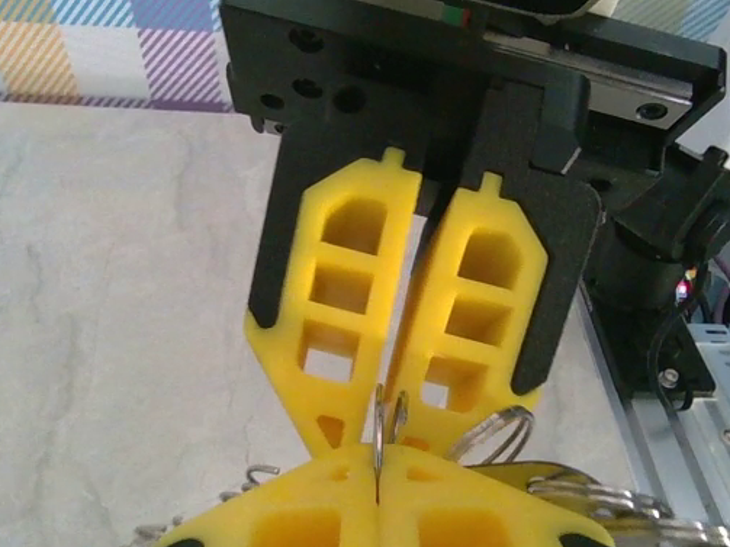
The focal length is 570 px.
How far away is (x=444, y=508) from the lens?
0.234 ft

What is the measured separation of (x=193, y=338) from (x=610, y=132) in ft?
1.16

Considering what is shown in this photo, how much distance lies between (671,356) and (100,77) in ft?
2.22

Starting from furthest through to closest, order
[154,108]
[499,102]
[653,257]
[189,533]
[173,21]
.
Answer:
[154,108], [173,21], [653,257], [499,102], [189,533]

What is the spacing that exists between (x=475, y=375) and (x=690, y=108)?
70mm

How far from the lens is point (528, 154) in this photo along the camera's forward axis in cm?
10.1

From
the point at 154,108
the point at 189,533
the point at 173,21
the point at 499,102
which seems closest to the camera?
the point at 189,533

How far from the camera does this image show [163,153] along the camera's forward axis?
59.2 cm

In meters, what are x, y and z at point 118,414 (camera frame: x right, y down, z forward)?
(-0.161, 0.092, 0.375)

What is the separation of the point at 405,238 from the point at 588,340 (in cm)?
37.6

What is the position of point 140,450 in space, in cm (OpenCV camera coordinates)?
(-14.0, 11.0, 35.8)

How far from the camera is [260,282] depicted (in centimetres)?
10.3

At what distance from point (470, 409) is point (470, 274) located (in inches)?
1.07

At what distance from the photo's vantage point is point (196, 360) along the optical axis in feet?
1.34

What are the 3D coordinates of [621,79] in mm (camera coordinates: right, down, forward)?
(51, -39, 111)

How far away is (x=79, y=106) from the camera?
0.65 metres

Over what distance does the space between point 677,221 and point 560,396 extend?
0.14 metres

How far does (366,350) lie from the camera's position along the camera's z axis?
0.334 feet

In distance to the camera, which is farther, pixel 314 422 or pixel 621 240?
pixel 621 240

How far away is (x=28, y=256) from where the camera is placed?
1.561 feet

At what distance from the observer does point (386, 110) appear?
107 mm

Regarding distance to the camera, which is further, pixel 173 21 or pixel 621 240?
pixel 173 21

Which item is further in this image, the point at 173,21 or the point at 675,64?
the point at 173,21
